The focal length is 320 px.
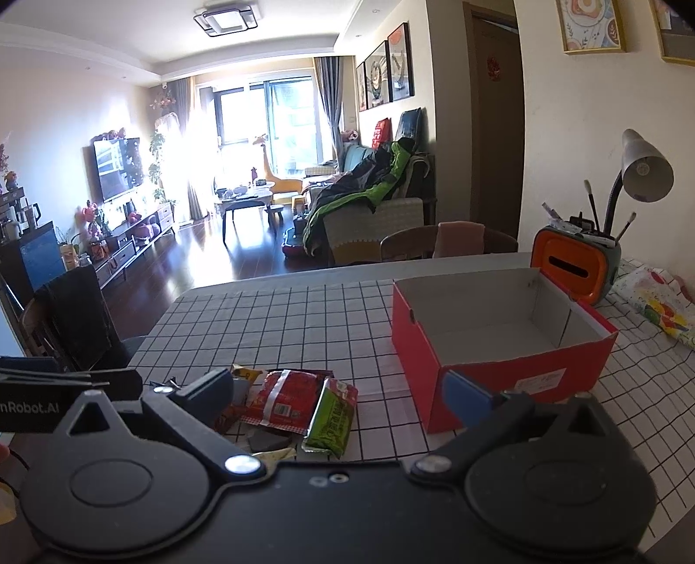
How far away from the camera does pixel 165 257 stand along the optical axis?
3.45 metres

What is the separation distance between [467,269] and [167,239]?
423.0 cm

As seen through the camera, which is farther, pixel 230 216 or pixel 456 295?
pixel 230 216

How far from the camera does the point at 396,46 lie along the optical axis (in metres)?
2.32

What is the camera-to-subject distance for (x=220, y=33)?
275.2 cm

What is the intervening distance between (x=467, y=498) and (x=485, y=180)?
2688 millimetres

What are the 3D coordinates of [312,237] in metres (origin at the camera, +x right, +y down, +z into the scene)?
(-0.242, -0.311, 2.222)

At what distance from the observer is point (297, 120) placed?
14.643 ft

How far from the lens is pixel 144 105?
3.47 metres

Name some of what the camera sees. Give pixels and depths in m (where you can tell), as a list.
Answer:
- red packet [284,393]: 0.390 m
- orange pen holder [573,264]: 0.546 m
- grey desk lamp [643,169]
- colourful cloth [661,308]

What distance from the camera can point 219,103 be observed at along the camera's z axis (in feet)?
13.80

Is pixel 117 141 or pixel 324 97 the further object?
pixel 324 97

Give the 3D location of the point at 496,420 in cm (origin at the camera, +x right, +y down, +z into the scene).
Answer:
(3.7, 3.4, 6.9)

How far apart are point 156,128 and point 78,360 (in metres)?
4.23

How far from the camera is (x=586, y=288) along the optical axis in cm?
52.8

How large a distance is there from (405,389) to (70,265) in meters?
2.73

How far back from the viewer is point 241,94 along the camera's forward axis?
4220 millimetres
